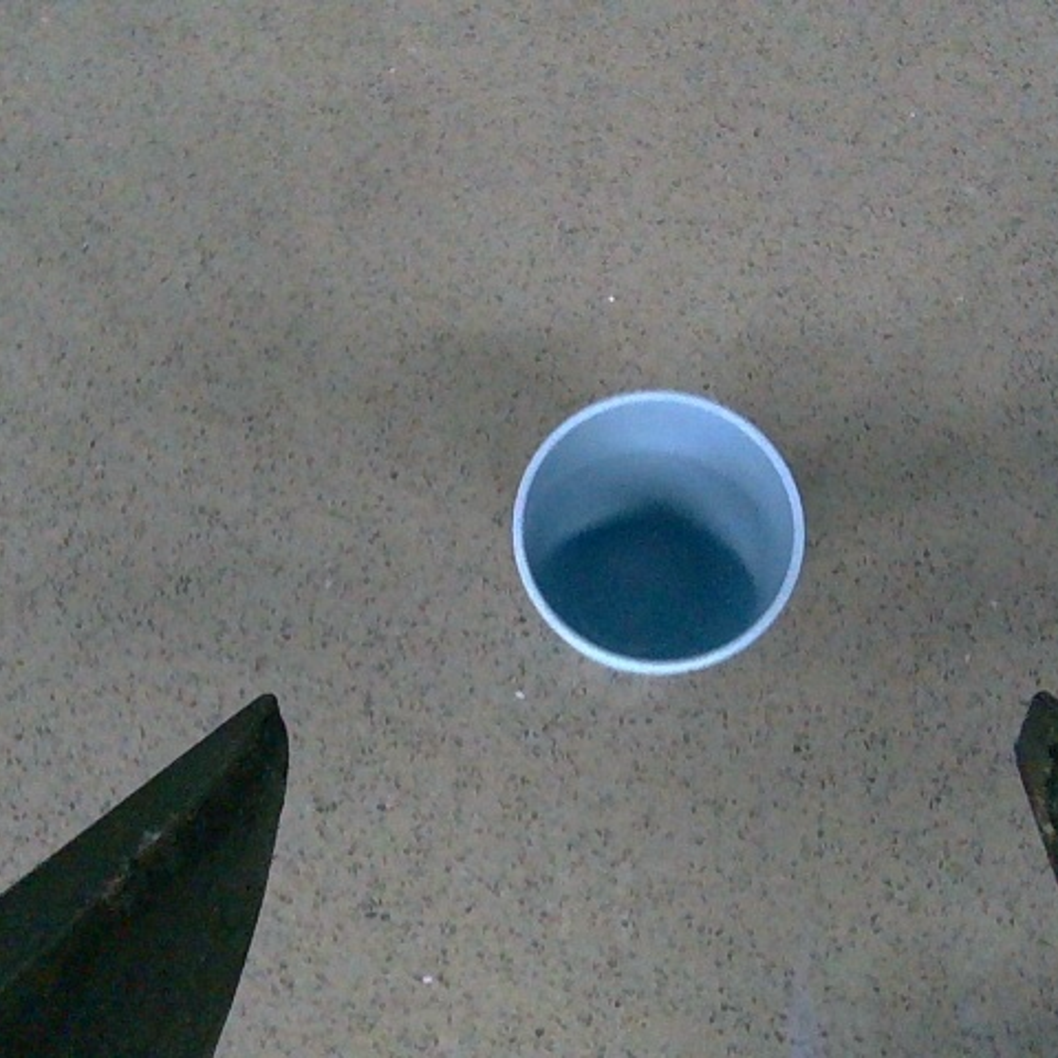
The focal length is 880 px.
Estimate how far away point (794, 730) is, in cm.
31.8
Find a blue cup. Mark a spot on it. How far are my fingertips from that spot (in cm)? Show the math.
Where the fingertips would meet: pixel (638, 727), depth: about 10.2 cm
Blue cup: pixel (657, 512), depth: about 32.1 cm
Forward = object depth - fingertip depth = 32.1 - 10.2 = 21.9 cm
Right of the fingertips: about 2.6 cm
Down from the fingertips: about -3.2 cm
Total distance = sqrt(forward^2 + right^2 + down^2) = sqrt(21.9^2 + 2.6^2 + (-3.2)^2) = 22.3 cm
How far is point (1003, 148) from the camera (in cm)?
38.9
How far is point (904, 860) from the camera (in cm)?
30.4
